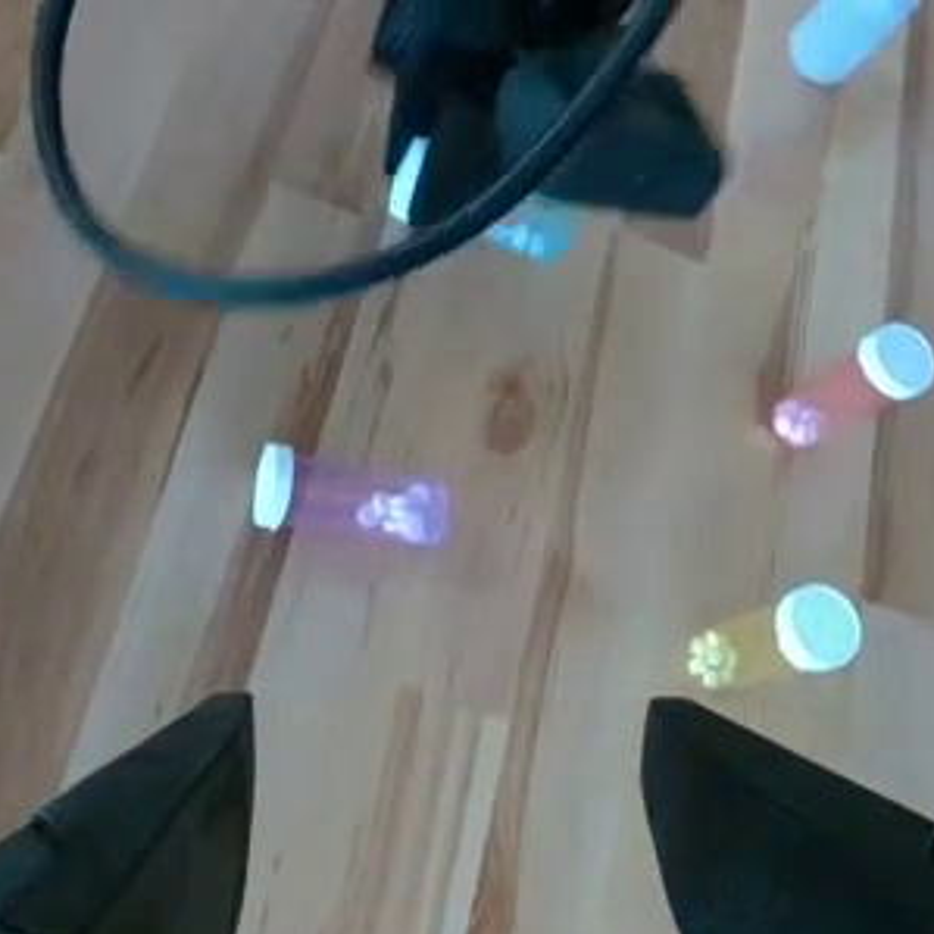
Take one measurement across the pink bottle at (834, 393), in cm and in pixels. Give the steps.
Real size ~ 6.4 cm
Endpoints: (774, 424), (930, 346)
Size in pixels = sqrt((930 - 774)**2 + (424 - 346)**2) = 174 px
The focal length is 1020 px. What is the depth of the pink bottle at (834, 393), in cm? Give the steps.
Depth = focal length * real size / size in pixels = 1020 * 6.4 / 174 = 37.5 cm
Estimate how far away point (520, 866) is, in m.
0.33
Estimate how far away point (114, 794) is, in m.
0.08
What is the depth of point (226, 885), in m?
0.09
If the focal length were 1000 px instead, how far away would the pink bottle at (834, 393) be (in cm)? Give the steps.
Depth = focal length * real size / size in pixels = 1000 * 6.4 / 174 = 36.8 cm
